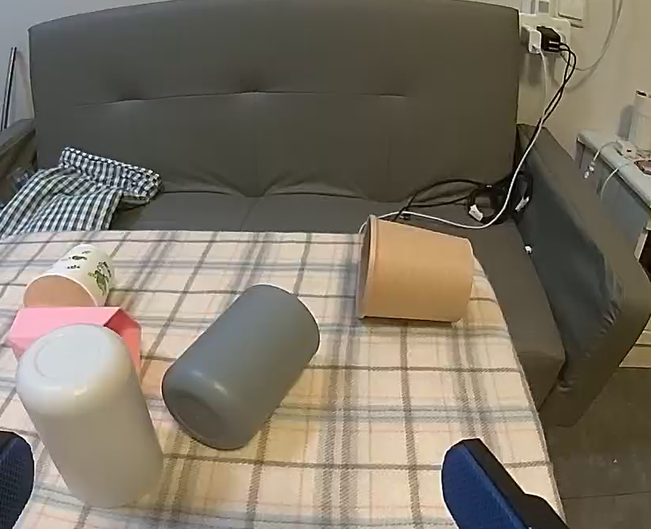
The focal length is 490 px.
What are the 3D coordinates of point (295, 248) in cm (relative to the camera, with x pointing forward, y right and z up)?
(54.4, -3.3, 1.8)

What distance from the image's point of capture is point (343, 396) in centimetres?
36.8

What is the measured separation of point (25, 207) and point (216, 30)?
0.58 metres

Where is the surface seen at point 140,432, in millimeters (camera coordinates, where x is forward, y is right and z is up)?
(258, -105, -97)

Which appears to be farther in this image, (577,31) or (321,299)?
(577,31)

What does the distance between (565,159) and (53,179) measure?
1.16 meters

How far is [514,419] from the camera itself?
0.35 m

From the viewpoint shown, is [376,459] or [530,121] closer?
[376,459]

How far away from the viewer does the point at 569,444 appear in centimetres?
93.3

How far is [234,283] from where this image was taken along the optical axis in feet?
1.59

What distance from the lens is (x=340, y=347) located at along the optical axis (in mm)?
414

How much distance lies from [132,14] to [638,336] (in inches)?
47.23

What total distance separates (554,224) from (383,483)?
28.76 inches

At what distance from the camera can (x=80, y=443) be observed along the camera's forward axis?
0.23 metres

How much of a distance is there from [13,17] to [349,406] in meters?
1.37

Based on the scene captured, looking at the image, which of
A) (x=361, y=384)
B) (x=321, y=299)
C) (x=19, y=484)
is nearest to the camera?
(x=19, y=484)

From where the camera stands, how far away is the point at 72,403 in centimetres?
21.5

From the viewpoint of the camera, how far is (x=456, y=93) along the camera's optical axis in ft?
3.36

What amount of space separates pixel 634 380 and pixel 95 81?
5.119ft

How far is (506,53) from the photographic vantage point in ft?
3.21

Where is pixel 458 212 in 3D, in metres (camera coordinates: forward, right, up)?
(1.079, 0.301, 0.117)

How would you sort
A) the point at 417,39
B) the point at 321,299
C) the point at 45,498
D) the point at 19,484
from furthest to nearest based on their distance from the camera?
the point at 417,39 > the point at 321,299 > the point at 45,498 > the point at 19,484

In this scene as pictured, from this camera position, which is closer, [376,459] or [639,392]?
[376,459]
